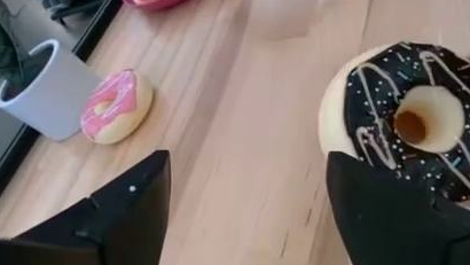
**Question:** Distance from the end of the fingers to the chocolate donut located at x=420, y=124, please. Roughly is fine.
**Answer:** 0.10m

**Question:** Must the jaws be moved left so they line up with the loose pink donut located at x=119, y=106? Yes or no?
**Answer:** Yes

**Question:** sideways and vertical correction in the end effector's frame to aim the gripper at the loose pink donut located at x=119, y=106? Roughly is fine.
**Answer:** Left by 0.10m, down by 0.06m

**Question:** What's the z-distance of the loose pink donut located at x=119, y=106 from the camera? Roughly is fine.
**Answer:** 0.35m

